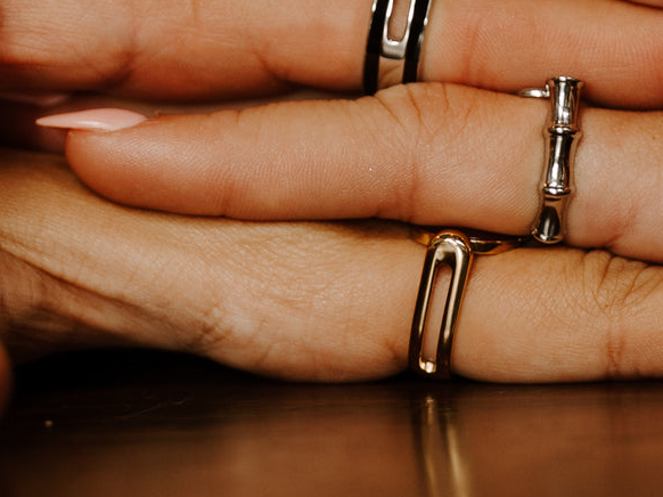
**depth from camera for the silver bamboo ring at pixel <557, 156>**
24.6 centimeters.

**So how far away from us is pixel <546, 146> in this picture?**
24.8 centimeters.

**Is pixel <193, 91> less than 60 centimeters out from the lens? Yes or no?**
Yes.

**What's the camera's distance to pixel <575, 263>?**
24.5 centimeters.

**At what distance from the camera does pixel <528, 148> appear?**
24.8 centimeters.

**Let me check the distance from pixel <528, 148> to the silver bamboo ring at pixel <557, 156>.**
0.4 centimeters.

